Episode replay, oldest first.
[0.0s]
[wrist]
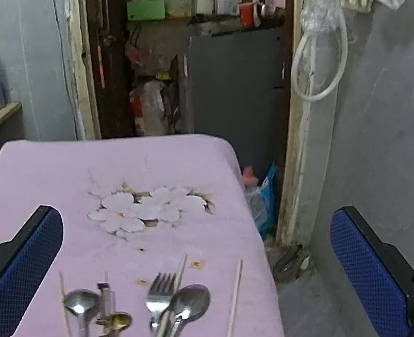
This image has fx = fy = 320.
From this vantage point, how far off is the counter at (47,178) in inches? 20.8 in
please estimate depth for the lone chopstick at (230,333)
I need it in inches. 11.3 in
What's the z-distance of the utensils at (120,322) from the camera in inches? 11.6 in
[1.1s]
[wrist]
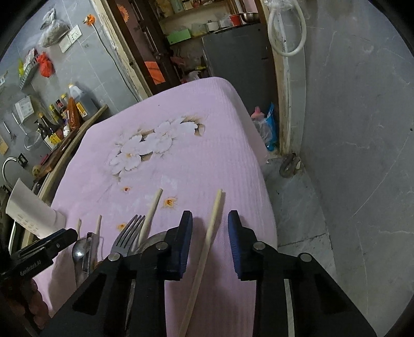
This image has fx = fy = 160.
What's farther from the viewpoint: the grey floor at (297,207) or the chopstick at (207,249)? the grey floor
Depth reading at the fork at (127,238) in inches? 5.0 in
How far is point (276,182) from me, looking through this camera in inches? 37.4 in
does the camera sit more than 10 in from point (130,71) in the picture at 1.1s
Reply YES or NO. YES
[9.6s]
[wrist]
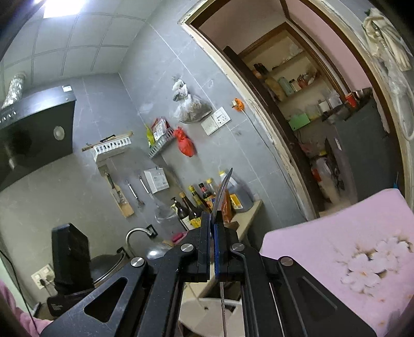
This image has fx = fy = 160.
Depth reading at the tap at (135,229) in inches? 26.0 in
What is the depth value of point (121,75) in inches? 44.4 in
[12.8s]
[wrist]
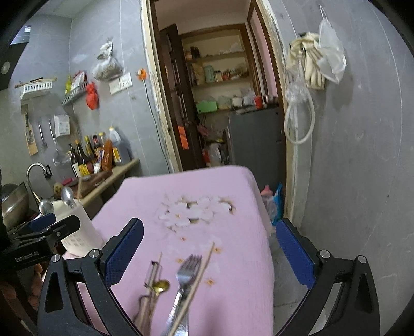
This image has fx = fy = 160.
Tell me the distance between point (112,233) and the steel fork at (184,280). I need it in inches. 9.9 in
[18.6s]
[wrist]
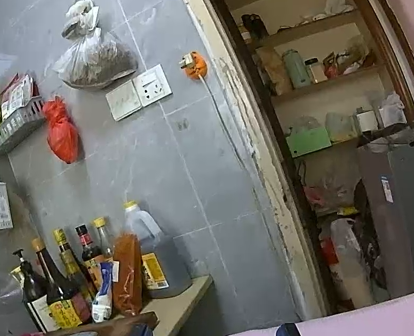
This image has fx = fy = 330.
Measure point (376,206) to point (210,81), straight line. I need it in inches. 38.4 in
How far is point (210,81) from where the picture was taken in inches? 30.3 in
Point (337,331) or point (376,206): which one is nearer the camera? point (337,331)
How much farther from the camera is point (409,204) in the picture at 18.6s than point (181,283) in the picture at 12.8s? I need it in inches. 30.5 in
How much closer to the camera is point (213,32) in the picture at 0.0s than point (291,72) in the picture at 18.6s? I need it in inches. 28.8 in
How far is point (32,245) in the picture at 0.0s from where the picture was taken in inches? 3.4 in
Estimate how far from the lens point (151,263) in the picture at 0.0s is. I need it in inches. 14.6 in
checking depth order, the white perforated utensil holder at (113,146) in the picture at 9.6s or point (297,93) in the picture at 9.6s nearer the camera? the white perforated utensil holder at (113,146) in the picture at 9.6s
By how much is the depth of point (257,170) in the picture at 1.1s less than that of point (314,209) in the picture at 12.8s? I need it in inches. 24.9 in
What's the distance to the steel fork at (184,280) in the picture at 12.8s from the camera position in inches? 7.6 in
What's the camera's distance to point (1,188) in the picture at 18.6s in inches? 33.3 in
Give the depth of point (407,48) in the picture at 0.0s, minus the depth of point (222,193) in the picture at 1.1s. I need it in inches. 17.1 in
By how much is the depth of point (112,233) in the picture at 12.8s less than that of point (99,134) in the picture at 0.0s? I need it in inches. 28.1 in
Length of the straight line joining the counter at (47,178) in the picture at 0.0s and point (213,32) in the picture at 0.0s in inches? 37.2 in
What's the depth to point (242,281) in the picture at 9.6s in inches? 2.5 in
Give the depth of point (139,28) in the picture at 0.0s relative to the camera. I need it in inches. 78.2 in
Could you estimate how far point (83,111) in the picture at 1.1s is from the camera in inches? 23.9 in
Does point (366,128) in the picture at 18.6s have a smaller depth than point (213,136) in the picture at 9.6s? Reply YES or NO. NO
